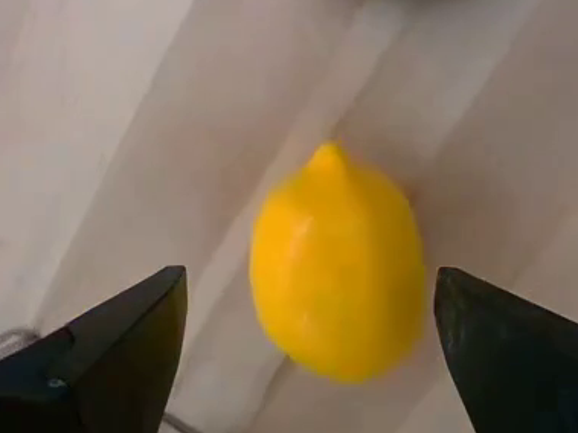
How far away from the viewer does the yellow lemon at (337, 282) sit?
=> 0.128 m
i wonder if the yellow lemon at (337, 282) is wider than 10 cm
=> no
